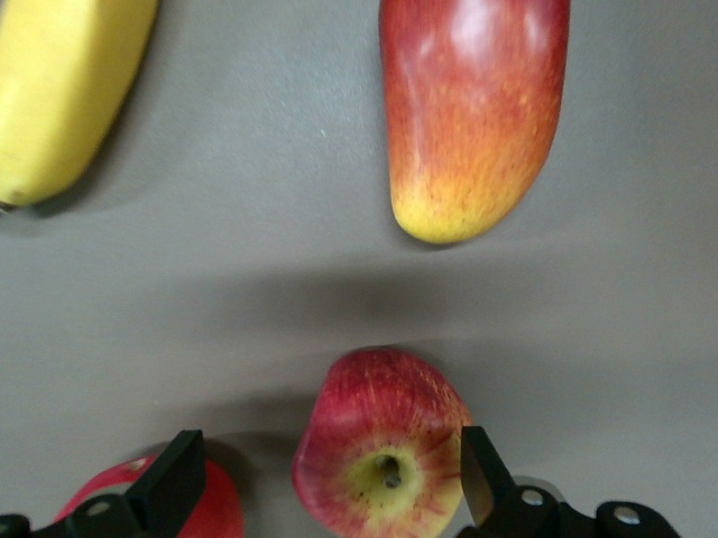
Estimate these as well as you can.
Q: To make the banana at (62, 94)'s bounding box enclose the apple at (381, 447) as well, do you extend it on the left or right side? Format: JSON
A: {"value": "right"}
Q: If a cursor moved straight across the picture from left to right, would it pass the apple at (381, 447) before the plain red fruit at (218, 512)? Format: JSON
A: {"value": "no"}
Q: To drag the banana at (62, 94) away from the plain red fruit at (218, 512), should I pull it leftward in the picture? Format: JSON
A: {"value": "yes"}
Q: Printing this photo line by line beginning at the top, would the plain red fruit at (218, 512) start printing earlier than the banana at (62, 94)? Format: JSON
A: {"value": "no"}
